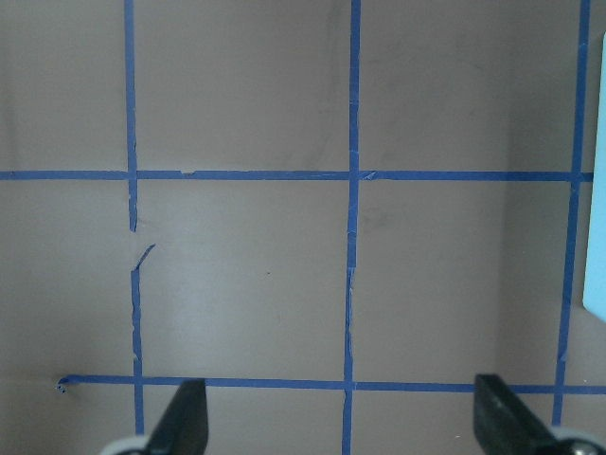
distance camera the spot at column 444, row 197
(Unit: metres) 0.481 m.
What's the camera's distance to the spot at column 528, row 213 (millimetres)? 480 mm.
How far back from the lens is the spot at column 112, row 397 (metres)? 0.524 m.
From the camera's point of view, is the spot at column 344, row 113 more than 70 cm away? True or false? False.
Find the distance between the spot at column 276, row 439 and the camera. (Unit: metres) 0.521 m.
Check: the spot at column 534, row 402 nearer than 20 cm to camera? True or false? False.
